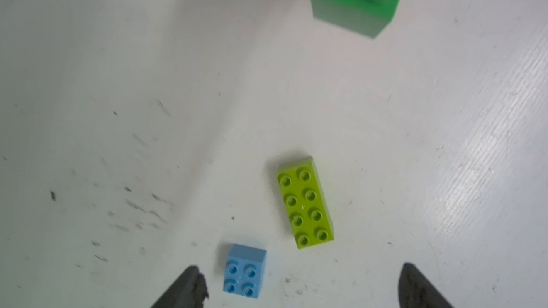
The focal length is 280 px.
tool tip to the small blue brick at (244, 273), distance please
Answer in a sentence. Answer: The distance separating the small blue brick at (244, 273) from the fingertips is 16.4 cm.
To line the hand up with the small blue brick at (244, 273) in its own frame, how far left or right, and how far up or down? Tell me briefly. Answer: Go 4.9 cm to the left and 12.6 cm down.
